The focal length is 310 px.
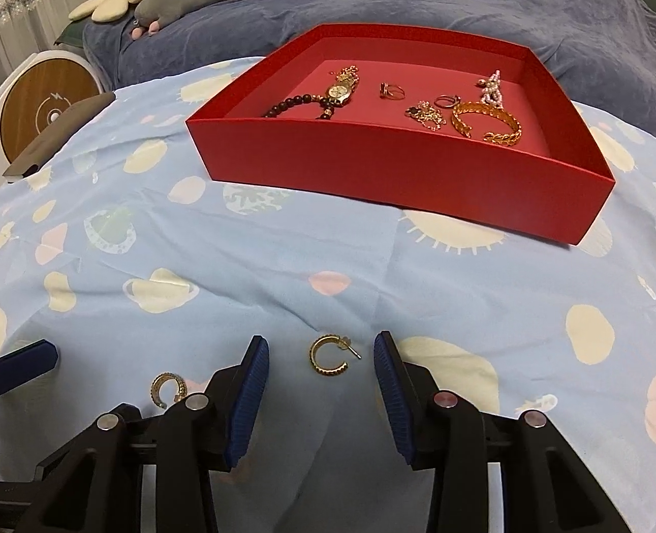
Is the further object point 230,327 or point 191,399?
point 230,327

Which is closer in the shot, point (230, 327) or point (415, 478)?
point (415, 478)

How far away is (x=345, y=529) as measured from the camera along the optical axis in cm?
8.4

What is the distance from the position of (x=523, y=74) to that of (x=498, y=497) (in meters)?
0.36

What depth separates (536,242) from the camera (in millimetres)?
145

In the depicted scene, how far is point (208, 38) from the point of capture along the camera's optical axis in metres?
0.68

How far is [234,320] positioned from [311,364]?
0.136 feet

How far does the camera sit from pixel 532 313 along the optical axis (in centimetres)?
12.4

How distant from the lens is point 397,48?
276 mm

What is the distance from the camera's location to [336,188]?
17.0 cm

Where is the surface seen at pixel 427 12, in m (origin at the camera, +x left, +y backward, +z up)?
(-0.242, -0.530, 0.597)

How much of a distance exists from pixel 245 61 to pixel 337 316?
366mm

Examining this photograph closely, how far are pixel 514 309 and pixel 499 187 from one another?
0.189ft

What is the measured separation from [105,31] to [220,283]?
1.29 metres

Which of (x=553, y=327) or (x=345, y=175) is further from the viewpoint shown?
(x=345, y=175)

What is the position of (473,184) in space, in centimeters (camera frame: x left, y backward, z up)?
(-7.0, -13.5, 3.9)

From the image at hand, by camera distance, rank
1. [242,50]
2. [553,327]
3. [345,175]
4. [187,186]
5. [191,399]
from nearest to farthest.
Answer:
[191,399]
[553,327]
[345,175]
[187,186]
[242,50]

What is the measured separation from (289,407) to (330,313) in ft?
0.14

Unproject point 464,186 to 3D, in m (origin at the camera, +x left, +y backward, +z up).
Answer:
(-0.066, -0.138, 0.038)

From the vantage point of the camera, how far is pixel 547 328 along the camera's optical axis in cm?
11.9

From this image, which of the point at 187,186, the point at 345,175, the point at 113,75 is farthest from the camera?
the point at 113,75

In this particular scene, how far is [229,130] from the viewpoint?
157 millimetres

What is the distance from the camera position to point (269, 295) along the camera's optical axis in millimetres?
142
